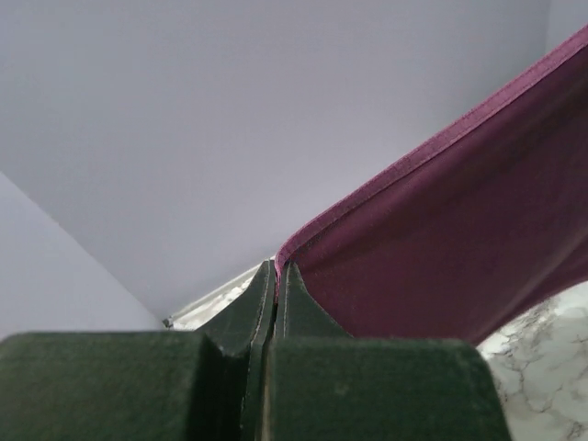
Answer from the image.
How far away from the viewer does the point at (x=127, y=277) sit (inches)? 32.6 inches
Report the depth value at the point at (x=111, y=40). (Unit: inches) 23.0 inches
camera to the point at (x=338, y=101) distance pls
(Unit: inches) 30.8 inches
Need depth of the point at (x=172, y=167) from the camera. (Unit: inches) 28.8 inches
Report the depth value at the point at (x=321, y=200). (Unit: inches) 35.7 inches
